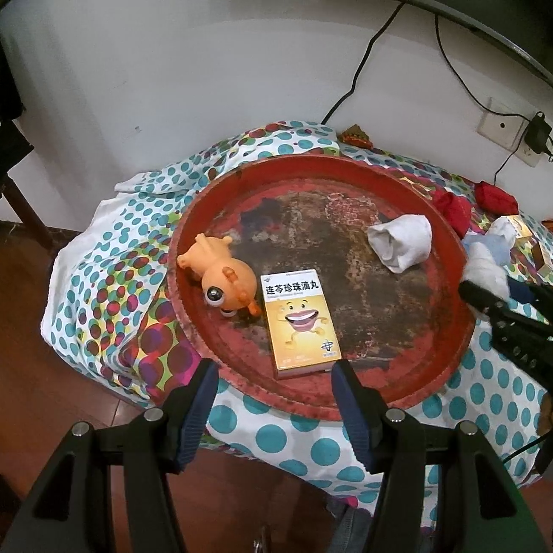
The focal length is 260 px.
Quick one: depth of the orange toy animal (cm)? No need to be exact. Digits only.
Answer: 20
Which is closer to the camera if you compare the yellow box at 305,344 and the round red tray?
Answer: yellow box
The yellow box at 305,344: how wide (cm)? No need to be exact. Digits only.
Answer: 5
